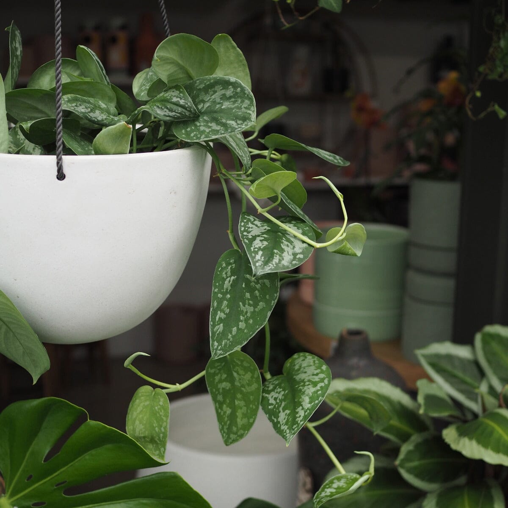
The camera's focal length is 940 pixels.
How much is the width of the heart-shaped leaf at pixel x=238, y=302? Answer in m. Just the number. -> 0.05
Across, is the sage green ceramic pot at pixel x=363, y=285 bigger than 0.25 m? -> No.
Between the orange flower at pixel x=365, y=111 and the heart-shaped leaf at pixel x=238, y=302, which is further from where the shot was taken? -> orange flower
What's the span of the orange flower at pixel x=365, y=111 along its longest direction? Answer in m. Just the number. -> 0.09
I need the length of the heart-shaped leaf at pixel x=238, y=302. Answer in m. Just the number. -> 0.09
